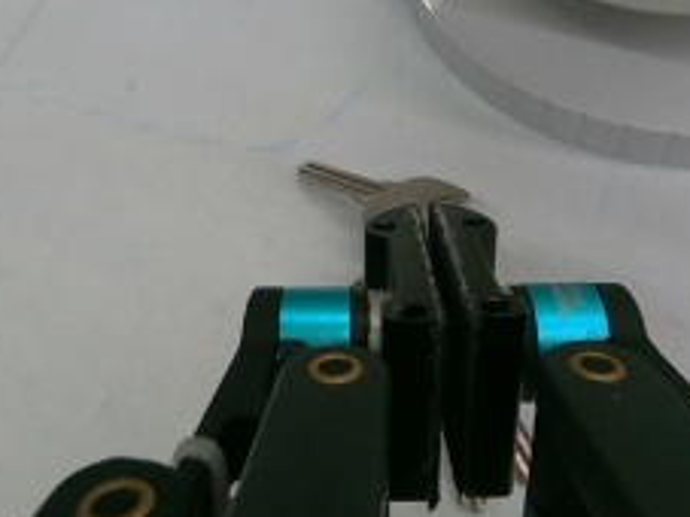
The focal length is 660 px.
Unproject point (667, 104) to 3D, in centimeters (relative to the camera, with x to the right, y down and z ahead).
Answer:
(7.6, -3.6, 15.3)

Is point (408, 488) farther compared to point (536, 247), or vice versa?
point (536, 247)

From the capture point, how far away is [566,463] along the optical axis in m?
0.067

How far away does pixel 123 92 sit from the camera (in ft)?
0.690

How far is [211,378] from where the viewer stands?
0.170 m

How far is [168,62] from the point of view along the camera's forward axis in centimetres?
21.0

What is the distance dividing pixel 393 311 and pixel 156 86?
153 millimetres

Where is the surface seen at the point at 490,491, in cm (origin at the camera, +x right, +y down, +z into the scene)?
(1.9, 3.1, 8.8)

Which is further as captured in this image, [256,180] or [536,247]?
[256,180]

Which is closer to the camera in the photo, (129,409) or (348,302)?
(348,302)

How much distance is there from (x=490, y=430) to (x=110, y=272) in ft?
0.441

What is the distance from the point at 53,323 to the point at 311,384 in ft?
0.461

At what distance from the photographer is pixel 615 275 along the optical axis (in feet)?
0.511

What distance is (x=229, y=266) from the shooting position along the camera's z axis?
0.591 feet

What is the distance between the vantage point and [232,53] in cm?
20.5

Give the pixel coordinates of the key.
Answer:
(387, 190)

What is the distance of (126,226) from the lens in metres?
0.192

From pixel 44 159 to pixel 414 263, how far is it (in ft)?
0.514
